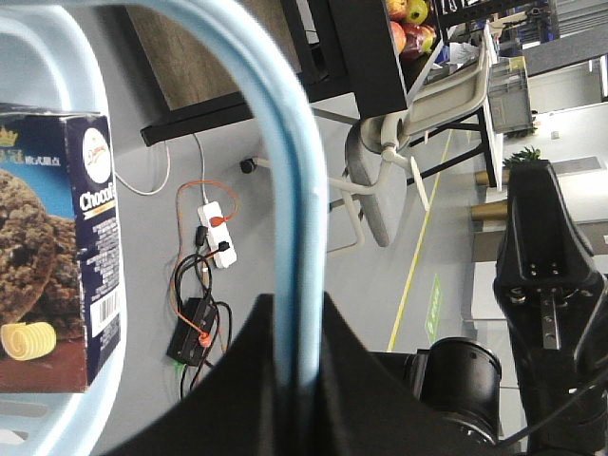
I'd like to know how much farther pixel x=178, y=56 is than pixel x=323, y=385 from where the camera is.
about 1157 mm
Next: the handle seen at x=286, y=190 or pixel x=585, y=256, which is closer to the camera?
the handle seen at x=286, y=190
Which of pixel x=330, y=84 or pixel x=400, y=134 is the shorter distance from the camera?
pixel x=330, y=84
Looking at this photo, what's the depth of pixel x=223, y=429?
about 63 mm
